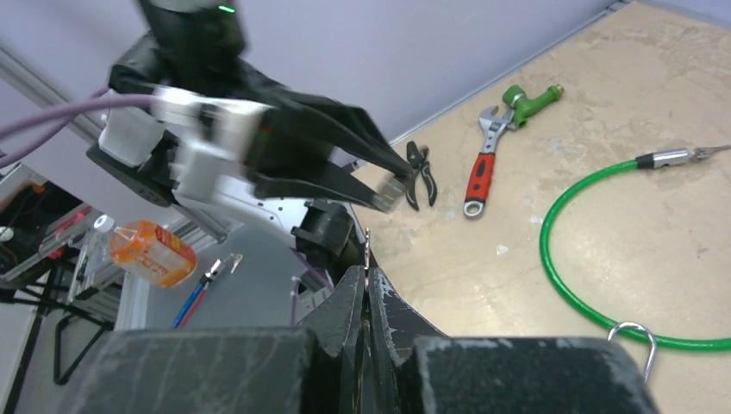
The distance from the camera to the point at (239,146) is 27 centimetres.
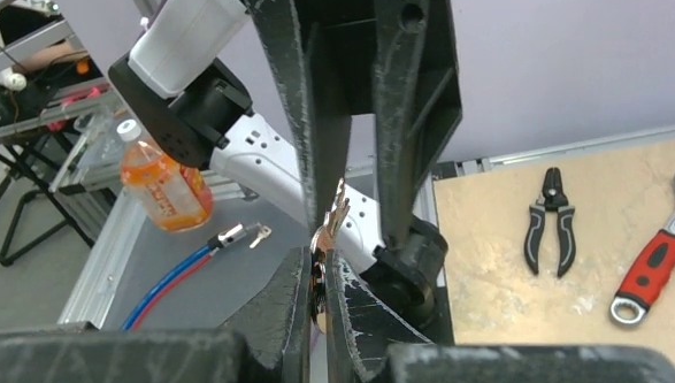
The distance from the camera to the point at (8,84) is 134 centimetres.
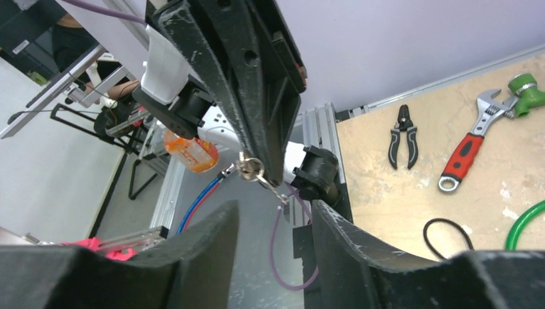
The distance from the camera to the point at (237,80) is 18 centimetres.
